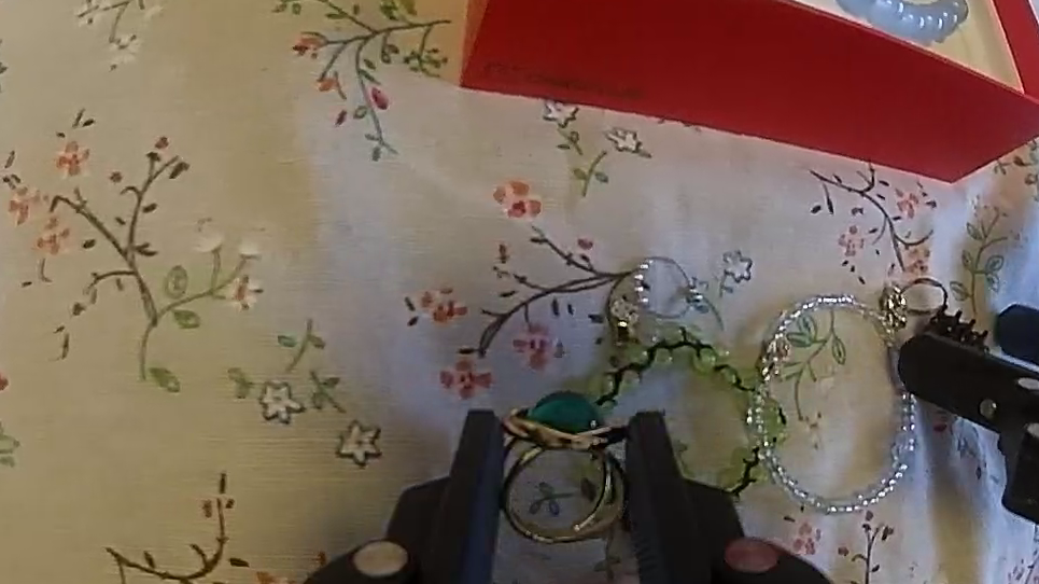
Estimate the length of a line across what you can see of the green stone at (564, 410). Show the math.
Actual size: about 1.5 cm
Endpoints: (539, 401), (601, 424)
Size in the image = sqrt((601 - 539)^2 + (424 - 401)^2) = 66 px
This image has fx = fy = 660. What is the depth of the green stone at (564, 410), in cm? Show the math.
Distance from the camera = focal length * actual size / size in the image = 660 * 1.5 / 66 = 15.0 cm
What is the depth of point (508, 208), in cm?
15.9
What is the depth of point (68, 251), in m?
0.128
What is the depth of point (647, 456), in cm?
10.3
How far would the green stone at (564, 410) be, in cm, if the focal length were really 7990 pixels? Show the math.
Distance from the camera = focal length * actual size / size in the image = 7990 * 1.5 / 66 = 181.6 cm
